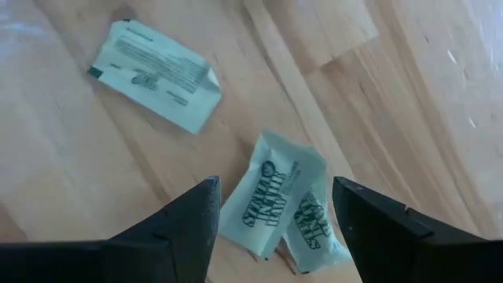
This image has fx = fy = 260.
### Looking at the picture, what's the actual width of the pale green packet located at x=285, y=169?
Approximately 3.1 cm

